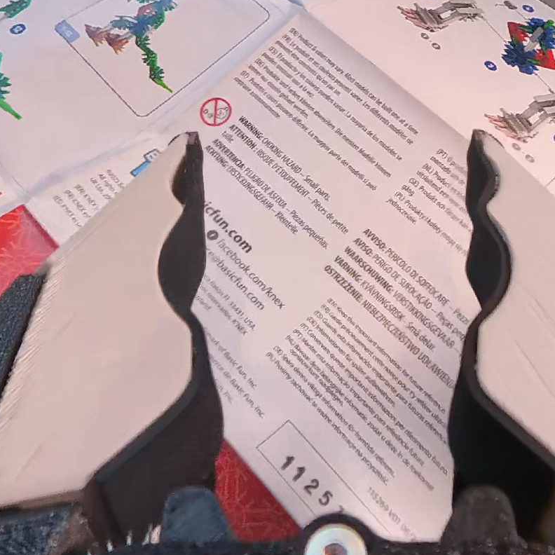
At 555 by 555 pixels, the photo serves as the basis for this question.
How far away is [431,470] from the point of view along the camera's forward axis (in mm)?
182

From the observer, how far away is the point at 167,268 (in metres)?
0.097

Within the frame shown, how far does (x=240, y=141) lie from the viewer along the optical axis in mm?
235

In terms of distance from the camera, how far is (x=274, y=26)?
0.250 metres

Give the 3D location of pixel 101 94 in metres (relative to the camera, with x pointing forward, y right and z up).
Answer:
(0.249, -0.076, 0.082)

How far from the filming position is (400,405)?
7.51 inches

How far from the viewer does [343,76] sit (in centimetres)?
23.6

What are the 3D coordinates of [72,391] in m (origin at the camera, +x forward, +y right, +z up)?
(0.077, -0.025, -0.013)

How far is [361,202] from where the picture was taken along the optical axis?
0.220m

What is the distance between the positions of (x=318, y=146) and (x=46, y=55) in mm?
133

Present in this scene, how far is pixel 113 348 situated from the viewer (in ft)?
0.269

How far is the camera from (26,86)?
0.251 meters

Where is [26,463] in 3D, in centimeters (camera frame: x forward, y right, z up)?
(7.1, -2.7, -2.0)
